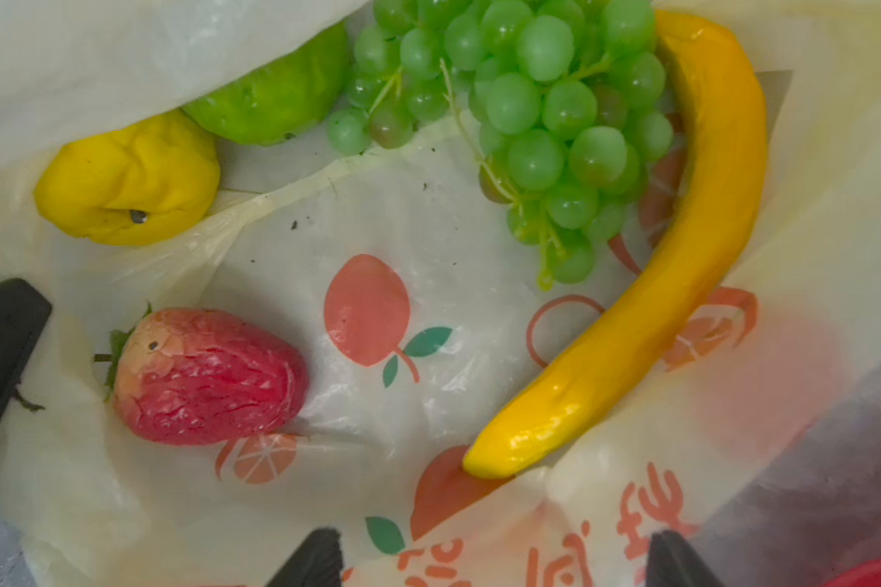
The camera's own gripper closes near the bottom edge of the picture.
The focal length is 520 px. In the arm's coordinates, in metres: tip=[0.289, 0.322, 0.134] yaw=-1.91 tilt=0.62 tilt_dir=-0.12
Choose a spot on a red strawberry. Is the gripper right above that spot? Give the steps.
Red strawberry: at (208, 377)
Spot straight below the gripper: (542, 454)
Offset right in the image ~ -0.123 m
Offset up in the image ~ 0.023 m
Image right, in the arm's axes = (cos(yaw), sin(yaw)) = (cos(-1.91), sin(-1.91)) = (-0.333, -0.943)
Image up, in the arm's axes = (-sin(yaw), cos(yaw)) = (0.943, -0.333)
Move = offset right * image right + offset up * image up = -0.123 * (-0.333, -0.943) + 0.023 * (0.943, -0.333) = (0.063, 0.108) m
Goal = tip + move = (0.289, 0.322) + (0.063, 0.108) = (0.352, 0.430) m
Distance to move = sqrt(0.063**2 + 0.108**2) = 0.125 m
Lined up (within 0.02 m)? 0.125 >= 0.02, so no
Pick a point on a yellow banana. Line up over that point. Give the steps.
Yellow banana: at (674, 248)
Spot straight below the gripper: (542, 454)
Offset right in the image ~ 0.047 m
Offset up in the image ~ 0.069 m
Image right, in the arm's axes = (cos(yaw), sin(yaw)) = (cos(-1.91), sin(-1.91)) = (-0.333, -0.943)
Image up, in the arm's axes = (-sin(yaw), cos(yaw)) = (0.943, -0.333)
Move = offset right * image right + offset up * image up = 0.047 * (-0.333, -0.943) + 0.069 * (0.943, -0.333) = (0.049, -0.067) m
Goal = tip + move = (0.289, 0.322) + (0.049, -0.067) = (0.338, 0.255) m
Distance to move = sqrt(0.049**2 + (-0.067)**2) = 0.083 m
Lined up before the move (within 0.02 m)? 0.083 >= 0.02, so no
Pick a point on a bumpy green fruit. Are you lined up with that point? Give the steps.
Bumpy green fruit: at (272, 94)
Spot straight below the gripper: (542, 454)
Offset right in the image ~ -0.099 m
Offset up in the image ~ 0.121 m
Image right, in the arm's axes = (cos(yaw), sin(yaw)) = (cos(-1.91), sin(-1.91)) = (-0.333, -0.943)
Image up, in the arm's axes = (-sin(yaw), cos(yaw)) = (0.943, -0.333)
Move = offset right * image right + offset up * image up = -0.099 * (-0.333, -0.943) + 0.121 * (0.943, -0.333) = (0.147, 0.053) m
Goal = tip + move = (0.289, 0.322) + (0.147, 0.053) = (0.436, 0.375) m
Distance to move = sqrt(0.147**2 + 0.053**2) = 0.156 m
Lined up (within 0.02 m)? 0.156 >= 0.02, so no
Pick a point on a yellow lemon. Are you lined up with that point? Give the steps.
Yellow lemon: at (132, 180)
Spot straight below the gripper: (542, 454)
Offset right in the image ~ -0.147 m
Offset up in the image ~ 0.090 m
Image right, in the arm's axes = (cos(yaw), sin(yaw)) = (cos(-1.91), sin(-1.91)) = (-0.333, -0.943)
Image up, in the arm's axes = (-sin(yaw), cos(yaw)) = (0.943, -0.333)
Move = offset right * image right + offset up * image up = -0.147 * (-0.333, -0.943) + 0.090 * (0.943, -0.333) = (0.134, 0.109) m
Goal = tip + move = (0.289, 0.322) + (0.134, 0.109) = (0.423, 0.431) m
Distance to move = sqrt(0.134**2 + 0.109**2) = 0.173 m
Lined up (within 0.02 m)? 0.173 >= 0.02, so no
